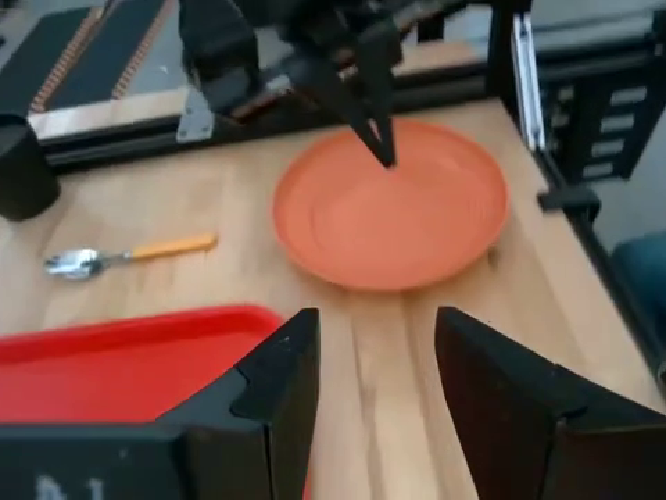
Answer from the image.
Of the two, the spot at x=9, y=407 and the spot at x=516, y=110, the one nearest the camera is the spot at x=9, y=407.
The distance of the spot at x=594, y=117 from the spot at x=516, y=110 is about 5.4 in.
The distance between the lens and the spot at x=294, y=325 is 3.7 in.
